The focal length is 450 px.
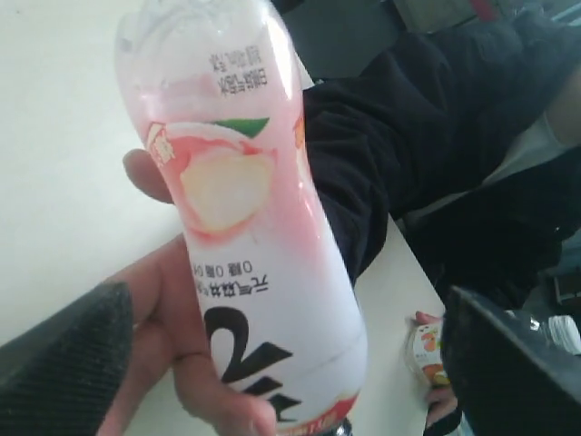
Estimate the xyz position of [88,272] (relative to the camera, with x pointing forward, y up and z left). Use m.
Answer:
(0.290, -0.048, 0.129)

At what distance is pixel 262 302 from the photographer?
0.147 metres

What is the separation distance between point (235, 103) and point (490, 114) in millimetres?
543

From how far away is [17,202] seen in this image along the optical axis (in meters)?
0.272

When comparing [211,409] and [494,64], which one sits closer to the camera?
[211,409]

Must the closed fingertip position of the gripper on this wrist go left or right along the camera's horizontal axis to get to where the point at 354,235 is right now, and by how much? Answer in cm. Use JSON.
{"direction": "right", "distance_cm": 5.5}

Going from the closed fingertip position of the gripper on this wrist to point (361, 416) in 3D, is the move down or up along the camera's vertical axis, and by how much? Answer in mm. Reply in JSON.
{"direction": "down", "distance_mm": 187}

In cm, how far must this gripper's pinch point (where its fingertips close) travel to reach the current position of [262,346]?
3.6

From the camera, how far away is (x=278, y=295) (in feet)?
0.482

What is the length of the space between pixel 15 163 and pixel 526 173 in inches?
26.29

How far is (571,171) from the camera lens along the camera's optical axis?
657 millimetres

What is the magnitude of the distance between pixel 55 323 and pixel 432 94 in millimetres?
517

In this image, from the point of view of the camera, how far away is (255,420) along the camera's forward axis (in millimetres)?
147

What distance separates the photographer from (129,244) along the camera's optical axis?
32.0 cm

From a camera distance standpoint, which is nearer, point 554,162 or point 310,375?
point 310,375

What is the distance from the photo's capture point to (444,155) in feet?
1.804

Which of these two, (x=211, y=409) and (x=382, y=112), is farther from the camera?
(x=382, y=112)

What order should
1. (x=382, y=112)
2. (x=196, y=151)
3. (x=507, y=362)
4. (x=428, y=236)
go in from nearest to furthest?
(x=507, y=362) < (x=196, y=151) < (x=382, y=112) < (x=428, y=236)

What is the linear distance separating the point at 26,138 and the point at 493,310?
29.3 cm

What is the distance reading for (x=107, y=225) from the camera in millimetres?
313

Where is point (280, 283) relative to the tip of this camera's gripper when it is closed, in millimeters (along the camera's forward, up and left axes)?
(27, 4, 4)

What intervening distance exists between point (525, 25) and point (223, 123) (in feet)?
2.069

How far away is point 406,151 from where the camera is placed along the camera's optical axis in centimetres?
49.9

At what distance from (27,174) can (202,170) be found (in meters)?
0.199

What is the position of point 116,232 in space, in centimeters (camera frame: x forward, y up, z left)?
(31.6, -2.4, 12.1)

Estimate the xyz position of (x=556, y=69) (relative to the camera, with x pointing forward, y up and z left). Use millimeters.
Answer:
(590, 168, -350)

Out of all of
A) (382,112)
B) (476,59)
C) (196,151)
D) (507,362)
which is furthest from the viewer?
(476,59)
